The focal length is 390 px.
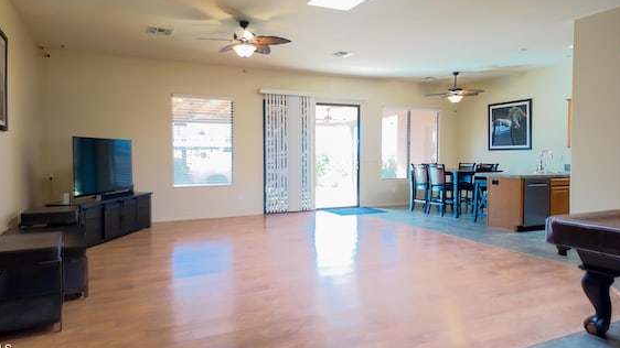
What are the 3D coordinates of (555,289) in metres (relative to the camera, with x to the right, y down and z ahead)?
(2.17, 1.02, 3.57)

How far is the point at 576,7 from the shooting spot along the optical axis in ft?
14.8

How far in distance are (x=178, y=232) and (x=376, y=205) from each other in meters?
4.71

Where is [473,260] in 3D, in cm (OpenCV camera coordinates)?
(182, 96, 446)

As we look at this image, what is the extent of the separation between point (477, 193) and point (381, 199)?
2402 millimetres

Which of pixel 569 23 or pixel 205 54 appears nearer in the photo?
pixel 569 23

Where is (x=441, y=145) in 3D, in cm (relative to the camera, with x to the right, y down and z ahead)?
(323, -69, 976)

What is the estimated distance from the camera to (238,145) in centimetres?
749

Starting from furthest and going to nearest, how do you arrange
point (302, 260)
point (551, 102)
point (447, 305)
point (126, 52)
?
1. point (551, 102)
2. point (126, 52)
3. point (302, 260)
4. point (447, 305)

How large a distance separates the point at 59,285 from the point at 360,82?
280 inches

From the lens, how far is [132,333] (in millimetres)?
2572

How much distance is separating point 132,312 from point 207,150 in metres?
4.67

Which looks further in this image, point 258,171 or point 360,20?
point 258,171

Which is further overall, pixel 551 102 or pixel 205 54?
pixel 551 102

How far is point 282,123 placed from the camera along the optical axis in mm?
7825

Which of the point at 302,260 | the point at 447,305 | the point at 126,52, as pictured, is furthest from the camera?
the point at 126,52

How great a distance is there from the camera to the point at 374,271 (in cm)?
399

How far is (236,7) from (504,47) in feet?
14.1

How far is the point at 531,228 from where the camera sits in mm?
6241

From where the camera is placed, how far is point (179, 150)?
703 centimetres

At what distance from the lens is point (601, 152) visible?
4776mm

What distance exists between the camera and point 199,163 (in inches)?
285

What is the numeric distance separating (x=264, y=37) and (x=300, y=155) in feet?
12.3
